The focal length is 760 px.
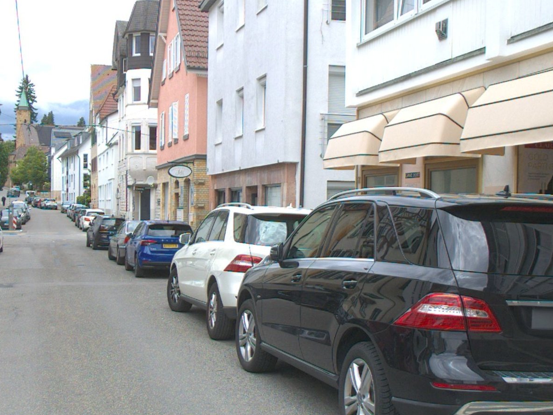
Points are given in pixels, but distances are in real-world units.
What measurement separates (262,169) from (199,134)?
9.63 metres

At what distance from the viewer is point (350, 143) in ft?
44.7

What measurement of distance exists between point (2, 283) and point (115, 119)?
5681 cm

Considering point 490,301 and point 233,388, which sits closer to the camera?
point 490,301

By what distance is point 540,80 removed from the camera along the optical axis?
9069 mm

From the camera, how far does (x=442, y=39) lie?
38.5 feet

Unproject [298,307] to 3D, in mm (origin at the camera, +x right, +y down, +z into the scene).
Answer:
(180, 806, 6432)

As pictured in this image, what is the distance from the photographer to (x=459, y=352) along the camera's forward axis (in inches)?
177

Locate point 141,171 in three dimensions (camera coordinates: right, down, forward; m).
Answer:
(-9.50, -2.45, 52.69)

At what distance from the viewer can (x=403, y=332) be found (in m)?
4.73

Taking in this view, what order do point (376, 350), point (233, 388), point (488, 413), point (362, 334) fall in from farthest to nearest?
1. point (233, 388)
2. point (362, 334)
3. point (376, 350)
4. point (488, 413)

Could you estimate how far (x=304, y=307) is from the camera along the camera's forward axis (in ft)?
20.9

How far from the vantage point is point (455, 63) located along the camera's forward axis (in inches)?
448

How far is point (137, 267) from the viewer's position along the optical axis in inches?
762

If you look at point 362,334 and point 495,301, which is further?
point 362,334

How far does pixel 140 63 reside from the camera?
52540 millimetres

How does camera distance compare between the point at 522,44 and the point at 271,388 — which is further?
the point at 522,44

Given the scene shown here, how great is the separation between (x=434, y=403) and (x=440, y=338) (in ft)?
1.20

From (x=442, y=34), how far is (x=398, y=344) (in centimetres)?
796

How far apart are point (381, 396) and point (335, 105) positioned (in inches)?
616

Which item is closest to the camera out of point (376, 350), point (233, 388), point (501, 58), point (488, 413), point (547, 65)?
point (488, 413)

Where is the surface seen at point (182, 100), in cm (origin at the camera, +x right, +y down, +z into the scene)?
(-424, -462, 3415)

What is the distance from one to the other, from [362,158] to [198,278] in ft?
12.0
